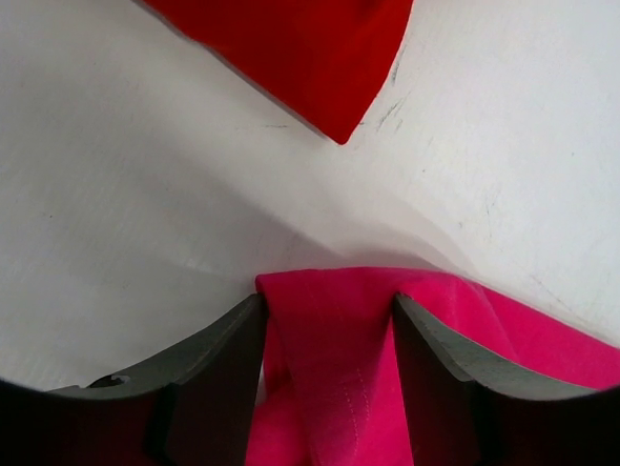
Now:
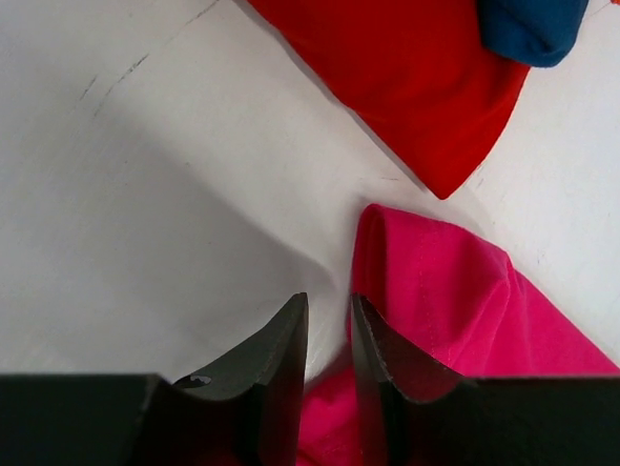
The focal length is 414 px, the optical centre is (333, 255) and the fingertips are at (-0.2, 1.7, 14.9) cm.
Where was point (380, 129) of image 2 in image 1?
[243, 65]
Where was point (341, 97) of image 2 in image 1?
[188, 32]
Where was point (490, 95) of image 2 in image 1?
[362, 5]
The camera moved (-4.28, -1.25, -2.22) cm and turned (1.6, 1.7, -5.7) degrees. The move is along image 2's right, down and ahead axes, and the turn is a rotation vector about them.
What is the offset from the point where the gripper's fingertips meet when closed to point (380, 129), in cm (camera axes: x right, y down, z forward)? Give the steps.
Match in image 1: (243, 65)
Lens distortion: small
With the camera's turn undone = (243, 65) rotated by (-1.6, -1.7, 5.7) degrees = (250, 69)
Disparity in x = 250 − 380 = -130 px
Pixels from centre = 250 − 333 = -83 px
Depth = (focal length × move right − pixels from centre × move ahead) / disparity = (414 × (-4.28) − (-83) × (-2.22)) / (-130) = (-1771.92 − 184.26) / (-130) = -1956.18 / (-130) = 15.0 cm
Right of the camera = (x − centre x) × depth / focal length = (380 − 333) × 15.0 / 414 = 1.7 cm
Down from the camera = (y − centre y) × depth / focal length = (129 − 255) × 15.0 / 414 = -4.6 cm
Offset = (right, down, depth) − fingertips = (1.7, -4.6, 15.0) − (-0.2, 1.7, 14.9) = (1.9, -6.3, 0.1) cm
Would the fingertips close on that exact spot? no
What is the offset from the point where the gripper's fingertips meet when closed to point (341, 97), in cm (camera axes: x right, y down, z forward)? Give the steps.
Match in image 1: (188, 32)
Lens distortion: small
With the camera's turn undone = (188, 32) rotated by (-1.6, -1.7, 5.7) degrees = (199, 31)
Disparity in x = 199 − 341 = -142 px
Pixels from centre = 199 − 333 = -134 px
Depth = (focal length × move right − pixels from centre × move ahead) / disparity = (414 × (-4.28) − (-134) × (-2.22)) / (-142) = (-1771.92 − 297.48) / (-142) = -2069.4 / (-142) = 14.6 cm
Right of the camera = (x − centre x) × depth / focal length = (341 − 333) × 14.6 / 414 = 0.3 cm
Down from the camera = (y − centre y) × depth / focal length = (97 − 255) × 14.6 / 414 = -5.6 cm
Offset = (right, down, depth) − fingertips = (0.3, -5.6, 14.6) − (-0.2, 1.7, 14.9) = (0.5, -7.3, -0.3) cm
Would the fingertips close on that exact spot? no
